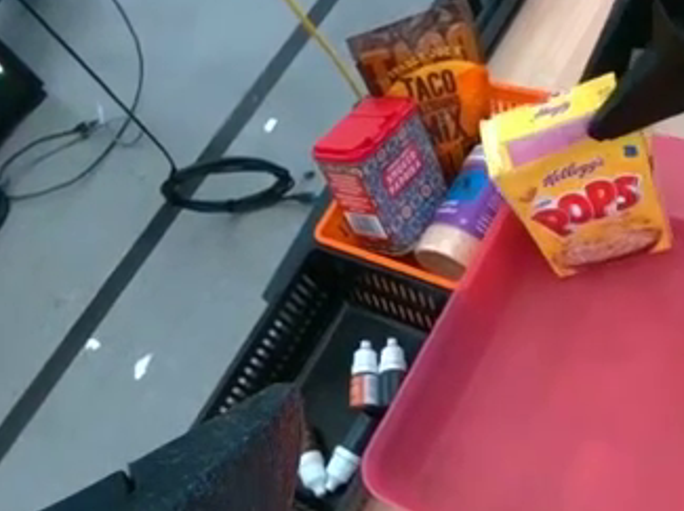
I want a half-size crop that includes the part of the pink tray at (544, 451). Which half do I discard, right or left? -> Left.
Which way should the wrist camera pan, left or right, to push the pink tray at (544, 451) out of the image soonest? -> Left.
